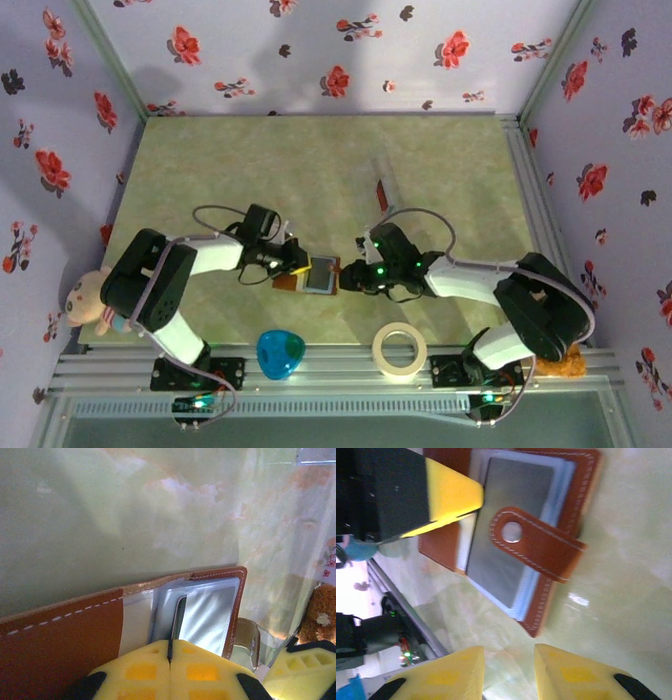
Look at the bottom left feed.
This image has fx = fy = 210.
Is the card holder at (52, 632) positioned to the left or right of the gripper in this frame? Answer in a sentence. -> To center on the card holder at (52, 632), the arm must translate left.
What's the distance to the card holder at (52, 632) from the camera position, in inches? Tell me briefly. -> The card holder at (52, 632) sits 2.1in from the camera.
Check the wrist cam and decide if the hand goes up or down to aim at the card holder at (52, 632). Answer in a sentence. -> To point straight at the card holder at (52, 632), the robot's hand shifts in its camera picture up.
